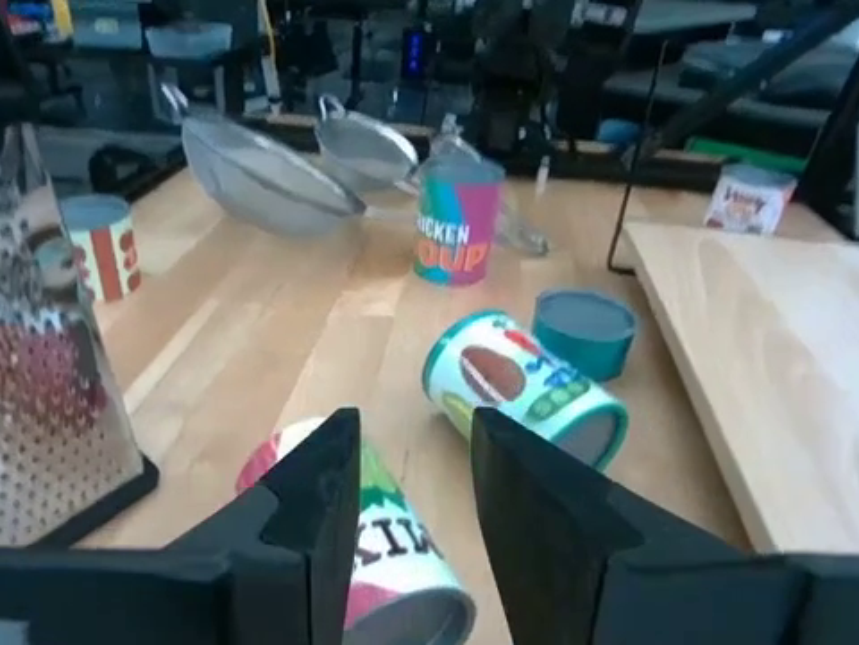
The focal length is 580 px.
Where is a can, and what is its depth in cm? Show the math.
Location: (491, 368)
Opposite edges: (440, 339), (604, 466)
Size in pixels = √((604 - 440)² + (466 - 339)²) = 207 px
Physical size ≈ 10.3 cm
Distance = focal length · physical size / size in pixels = 580 · 10.3 / 207 = 28.9 cm
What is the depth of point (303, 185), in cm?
49.9
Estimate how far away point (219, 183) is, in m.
0.46
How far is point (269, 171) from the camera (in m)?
0.49
